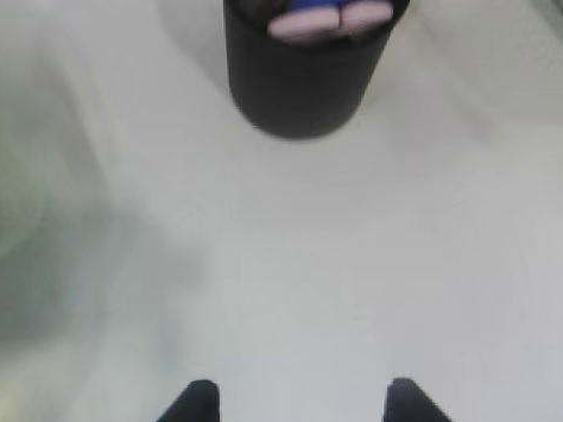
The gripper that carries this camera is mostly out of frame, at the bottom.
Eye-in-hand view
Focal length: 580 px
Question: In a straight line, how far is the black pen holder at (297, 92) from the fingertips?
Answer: Approximately 193 millimeters.

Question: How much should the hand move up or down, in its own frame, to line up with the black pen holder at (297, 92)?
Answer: 50 millimeters up.

